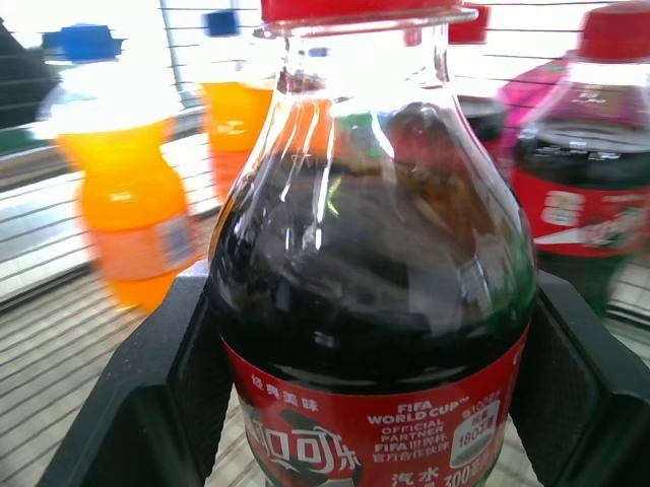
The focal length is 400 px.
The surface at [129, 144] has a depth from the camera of 20.7 cm.
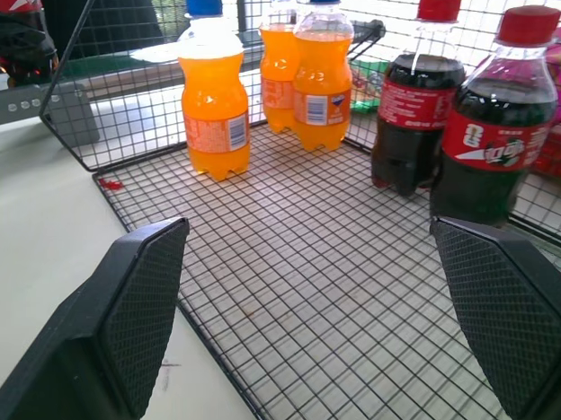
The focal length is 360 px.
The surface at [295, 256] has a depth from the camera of 27.8 cm.
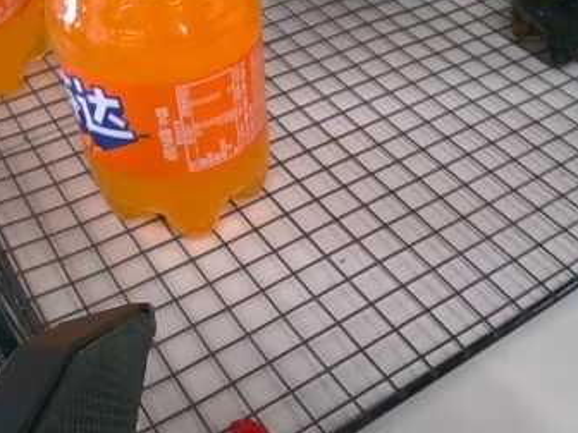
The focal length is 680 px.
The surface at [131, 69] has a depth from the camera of 18.8 cm.
